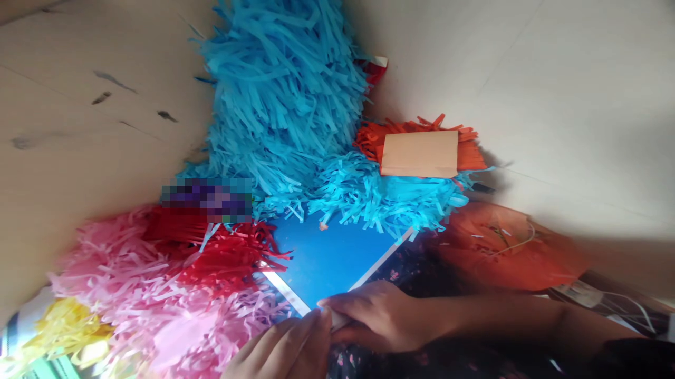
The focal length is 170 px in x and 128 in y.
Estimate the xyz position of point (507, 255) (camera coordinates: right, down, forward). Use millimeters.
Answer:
(523, 278, 524)

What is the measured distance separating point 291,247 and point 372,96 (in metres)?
0.585

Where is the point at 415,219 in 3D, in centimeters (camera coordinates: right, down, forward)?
(15.9, 8.8, 36.0)

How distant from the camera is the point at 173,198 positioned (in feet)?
1.272

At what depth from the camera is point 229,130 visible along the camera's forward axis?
0.377 metres

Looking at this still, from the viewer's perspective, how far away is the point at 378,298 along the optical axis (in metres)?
0.199

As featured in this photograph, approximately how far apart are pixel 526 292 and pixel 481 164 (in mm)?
527

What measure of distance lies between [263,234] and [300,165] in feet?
0.802

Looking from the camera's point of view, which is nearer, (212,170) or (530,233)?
(212,170)

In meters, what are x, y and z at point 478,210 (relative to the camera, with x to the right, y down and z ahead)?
(0.477, 0.097, 0.580)

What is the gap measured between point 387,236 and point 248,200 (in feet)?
1.197

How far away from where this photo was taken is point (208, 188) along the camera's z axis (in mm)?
407

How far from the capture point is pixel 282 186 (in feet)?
1.374

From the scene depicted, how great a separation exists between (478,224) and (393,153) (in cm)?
46.6

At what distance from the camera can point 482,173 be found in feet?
1.644

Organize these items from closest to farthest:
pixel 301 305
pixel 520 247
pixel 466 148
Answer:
pixel 301 305, pixel 466 148, pixel 520 247

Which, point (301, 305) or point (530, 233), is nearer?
point (301, 305)

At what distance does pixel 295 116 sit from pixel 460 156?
39.8cm

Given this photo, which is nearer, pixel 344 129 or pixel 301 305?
pixel 301 305

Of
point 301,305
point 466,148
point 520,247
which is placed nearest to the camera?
point 301,305

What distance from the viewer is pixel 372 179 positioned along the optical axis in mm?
414

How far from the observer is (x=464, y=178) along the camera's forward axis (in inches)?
15.16

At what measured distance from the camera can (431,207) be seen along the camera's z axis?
362 millimetres
